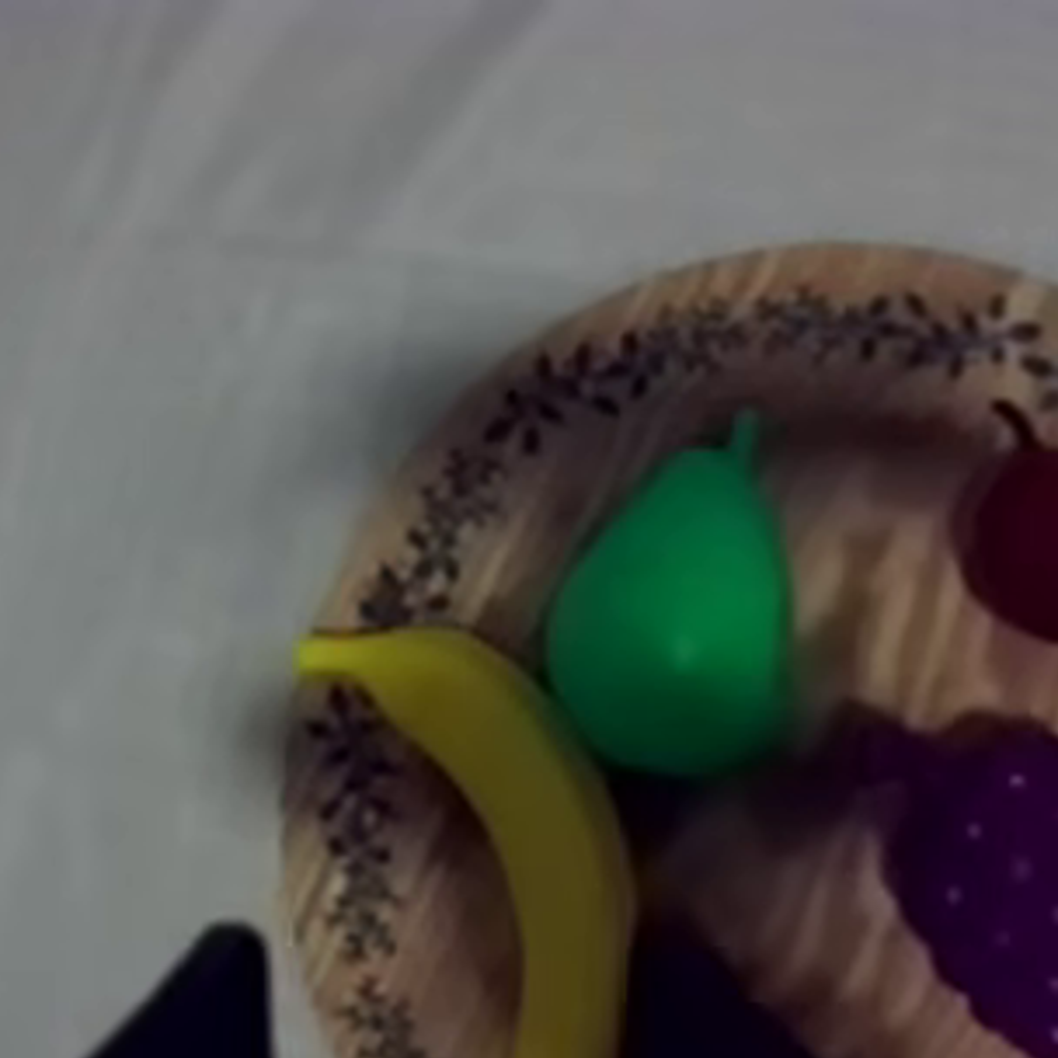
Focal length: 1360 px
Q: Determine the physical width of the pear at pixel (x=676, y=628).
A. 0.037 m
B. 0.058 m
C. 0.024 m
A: B.
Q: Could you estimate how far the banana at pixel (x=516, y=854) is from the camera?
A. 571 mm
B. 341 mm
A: B.
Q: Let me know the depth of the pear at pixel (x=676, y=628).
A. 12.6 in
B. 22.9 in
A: A.
